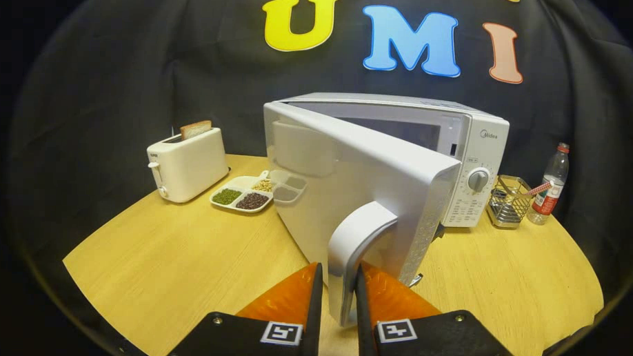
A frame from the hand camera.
Input: How far back from the lens is the spot at pixel 337,340?
Output: 19.3cm.
Input: From this vantage point, how far off is the toaster at 189,163?
Output: 48.3cm.
Input: The divided food tray at 249,194 or the wooden table at 166,263: which one is farther away from the camera?
Output: The divided food tray.
Input: is the spot at pixel 267,41 behind the white microwave at 442,146 depth-wise
Output: Yes.
Input: Which of these is closer to the viewer: the spot at pixel 434,52 or the spot at pixel 447,281?
Output: The spot at pixel 447,281.
Input: Distance from the white microwave at 442,146 to the spot at pixel 307,32?
Output: 66.9cm.
Input: Measure the toaster at 189,163 to the divided food tray at 249,194, straight line.
Output: 17.3cm.
Input: What distance separates the spot at pixel 356,43 from the camera?
Output: 62.4cm.
